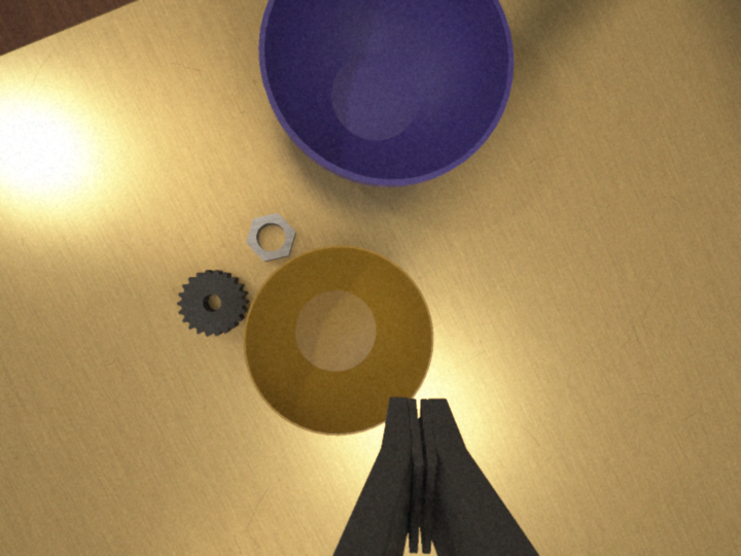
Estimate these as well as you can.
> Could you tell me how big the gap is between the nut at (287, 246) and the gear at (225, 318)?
Roughly 18 mm.
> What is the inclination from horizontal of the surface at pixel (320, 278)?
Roughly 49°.
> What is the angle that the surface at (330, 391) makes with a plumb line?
Roughly 39°.
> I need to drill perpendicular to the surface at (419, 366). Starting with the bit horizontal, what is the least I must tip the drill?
Roughly 10°.
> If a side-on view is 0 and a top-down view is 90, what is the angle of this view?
Roughly 83°.
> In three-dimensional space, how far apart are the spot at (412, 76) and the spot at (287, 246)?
Roughly 133 mm.
